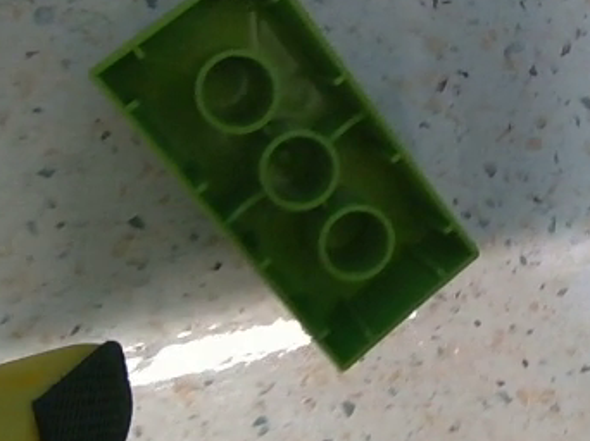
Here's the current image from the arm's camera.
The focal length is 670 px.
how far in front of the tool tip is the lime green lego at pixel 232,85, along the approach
Looking down the gripper's axis, the fingertips are behind the lime green lego at pixel 232,85 by 3.3 cm.
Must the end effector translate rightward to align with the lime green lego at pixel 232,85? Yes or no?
No
